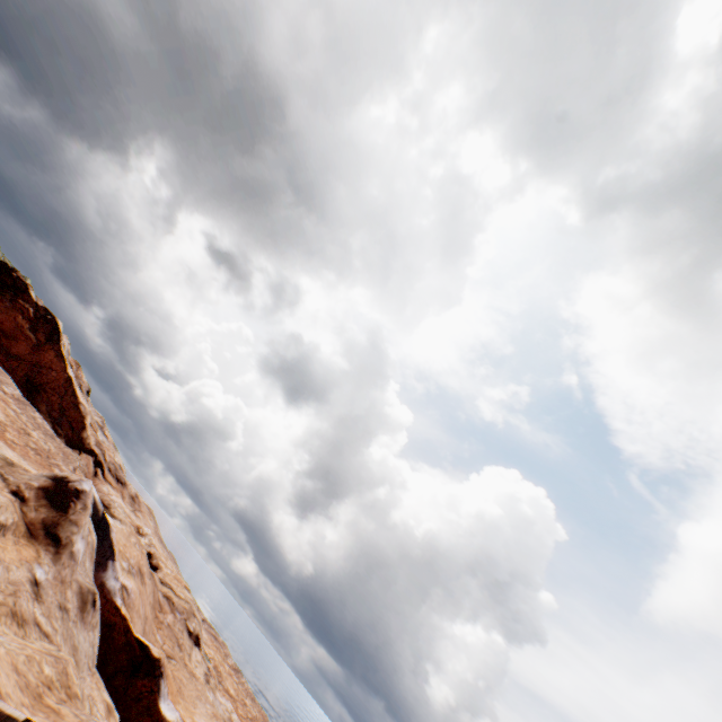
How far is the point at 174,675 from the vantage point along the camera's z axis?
2711 centimetres

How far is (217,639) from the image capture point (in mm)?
54594

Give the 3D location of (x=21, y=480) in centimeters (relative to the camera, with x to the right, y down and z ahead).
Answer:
(-1803, 633, 1920)

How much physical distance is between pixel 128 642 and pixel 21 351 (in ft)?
115

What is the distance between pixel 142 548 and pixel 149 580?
265 centimetres

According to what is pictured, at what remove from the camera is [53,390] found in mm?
42688

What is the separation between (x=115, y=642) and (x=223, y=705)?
1817cm

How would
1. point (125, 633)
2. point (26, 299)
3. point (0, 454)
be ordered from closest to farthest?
point (0, 454)
point (125, 633)
point (26, 299)

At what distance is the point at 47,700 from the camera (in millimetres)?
11180

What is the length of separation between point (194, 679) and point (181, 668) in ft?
6.88

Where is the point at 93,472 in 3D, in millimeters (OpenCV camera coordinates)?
(-33885, 14054, 45656)

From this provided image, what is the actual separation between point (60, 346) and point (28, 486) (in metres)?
32.1

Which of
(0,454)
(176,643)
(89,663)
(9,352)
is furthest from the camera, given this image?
(9,352)

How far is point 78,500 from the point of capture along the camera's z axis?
2069cm

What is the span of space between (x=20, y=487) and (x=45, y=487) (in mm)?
1217

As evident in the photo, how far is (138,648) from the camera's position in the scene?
907 inches

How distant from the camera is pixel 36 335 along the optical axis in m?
42.8

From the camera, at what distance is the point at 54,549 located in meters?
18.2

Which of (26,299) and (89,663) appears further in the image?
(26,299)

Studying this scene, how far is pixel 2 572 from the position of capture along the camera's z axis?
46.5 feet

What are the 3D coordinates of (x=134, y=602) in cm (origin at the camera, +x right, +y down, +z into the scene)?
(-1641, 1755, 2619)

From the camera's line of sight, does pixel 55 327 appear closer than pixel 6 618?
No

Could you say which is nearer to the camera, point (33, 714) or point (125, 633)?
point (33, 714)
